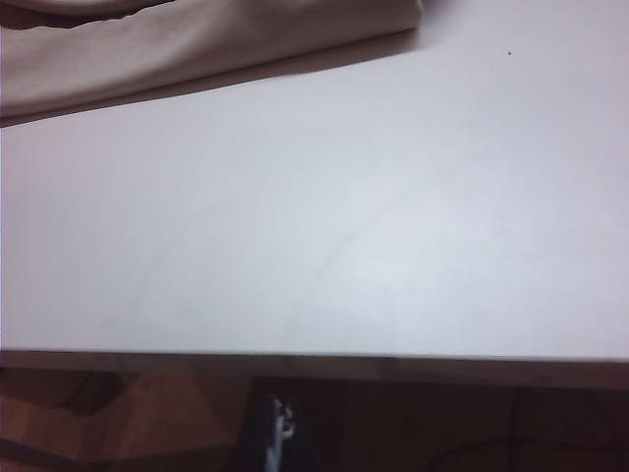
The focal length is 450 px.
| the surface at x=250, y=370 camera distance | 19.3 cm. |
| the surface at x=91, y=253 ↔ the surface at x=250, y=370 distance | 12.5 cm. |
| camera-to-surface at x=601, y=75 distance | 22.0 cm. |
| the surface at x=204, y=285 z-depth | 21.4 cm. |
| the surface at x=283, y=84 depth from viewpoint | 30.0 cm. |
